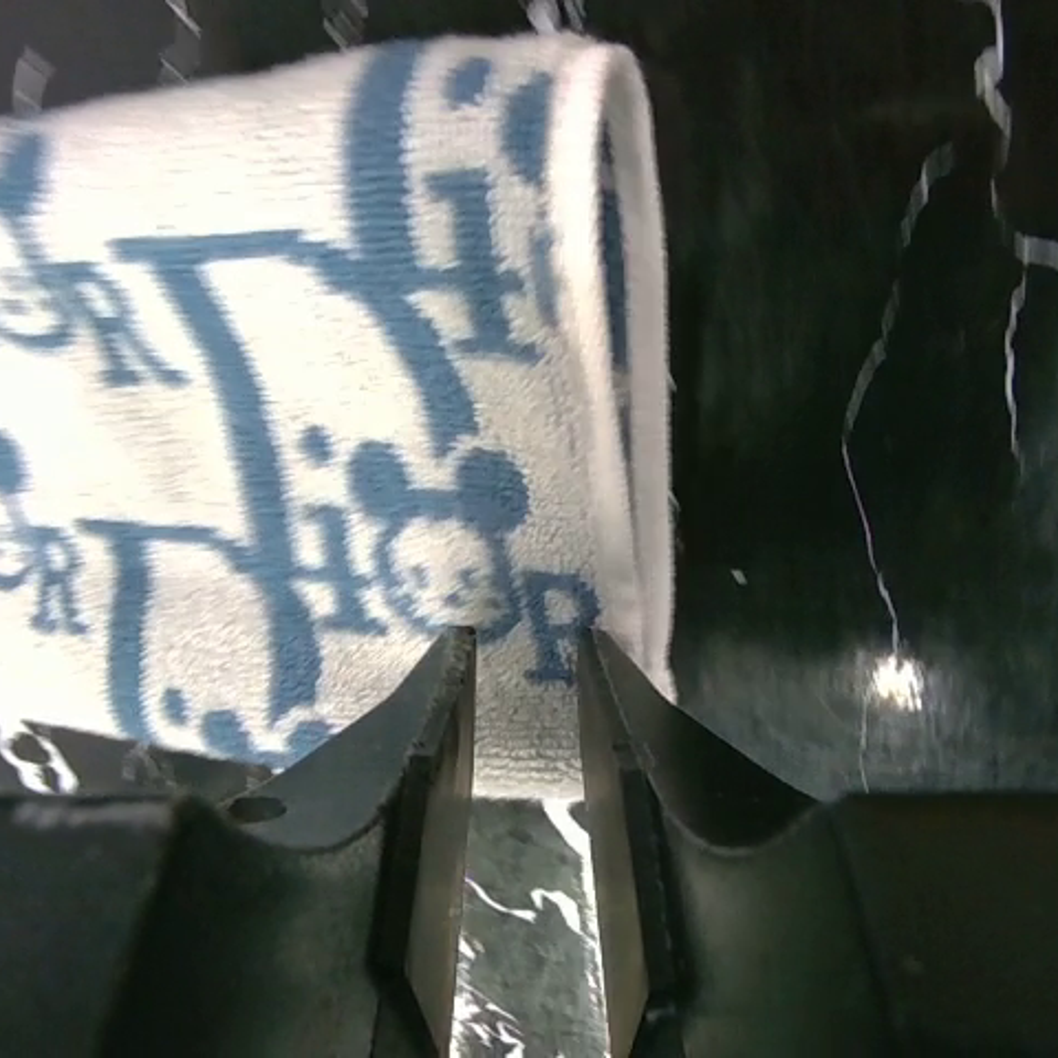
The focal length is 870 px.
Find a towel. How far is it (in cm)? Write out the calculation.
Location: (234, 386)
Edge pixels: (246, 78), (246, 759)
Span in the image = 759 - 78 = 681 px
Actual span ~ 12.4 cm
Depth = focal length * actual span / span in the image = 870 * 12.4 / 681 = 15.8 cm
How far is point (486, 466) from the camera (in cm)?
13.3
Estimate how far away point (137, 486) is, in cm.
16.4
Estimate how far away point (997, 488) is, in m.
0.13
